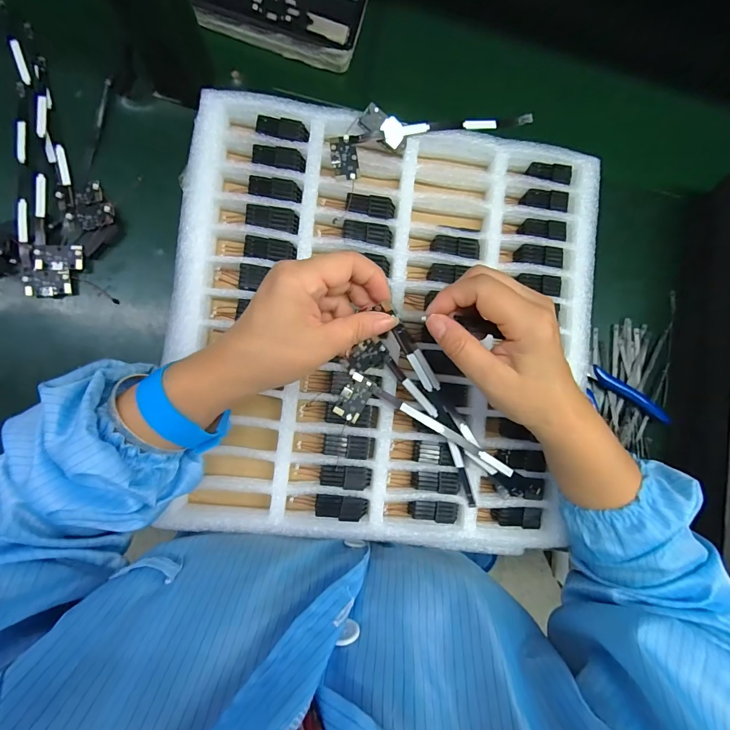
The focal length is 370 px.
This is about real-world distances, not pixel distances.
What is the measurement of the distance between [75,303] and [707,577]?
53.2 centimetres

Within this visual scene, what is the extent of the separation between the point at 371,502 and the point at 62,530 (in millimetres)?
209

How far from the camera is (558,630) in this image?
0.282m

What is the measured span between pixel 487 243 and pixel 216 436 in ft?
0.859

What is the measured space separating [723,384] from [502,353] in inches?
10.95

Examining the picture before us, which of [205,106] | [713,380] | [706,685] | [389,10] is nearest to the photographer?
[706,685]

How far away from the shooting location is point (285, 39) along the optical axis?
350 millimetres

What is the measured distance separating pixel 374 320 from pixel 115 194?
0.928 feet

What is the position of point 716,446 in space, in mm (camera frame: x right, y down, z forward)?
(325, 75, 342)

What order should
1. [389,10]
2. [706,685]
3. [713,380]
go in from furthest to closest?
[389,10] > [713,380] > [706,685]

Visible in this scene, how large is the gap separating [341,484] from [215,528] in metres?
0.099

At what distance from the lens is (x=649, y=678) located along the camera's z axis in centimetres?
19.4

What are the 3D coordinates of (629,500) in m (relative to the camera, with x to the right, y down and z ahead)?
(0.176, 0.090, 0.245)

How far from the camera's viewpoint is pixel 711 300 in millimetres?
357

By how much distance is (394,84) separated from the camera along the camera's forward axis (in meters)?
0.502

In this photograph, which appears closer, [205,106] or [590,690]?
[590,690]

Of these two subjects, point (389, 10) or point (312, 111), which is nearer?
point (312, 111)

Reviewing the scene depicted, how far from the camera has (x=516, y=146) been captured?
1.033 feet

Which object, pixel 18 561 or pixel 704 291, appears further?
pixel 704 291

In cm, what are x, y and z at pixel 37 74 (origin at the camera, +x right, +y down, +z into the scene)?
(-29.8, -26.5, 33.7)

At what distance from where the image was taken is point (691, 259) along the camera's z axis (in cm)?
38.1

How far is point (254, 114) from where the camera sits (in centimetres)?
29.5

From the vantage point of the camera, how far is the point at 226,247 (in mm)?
309
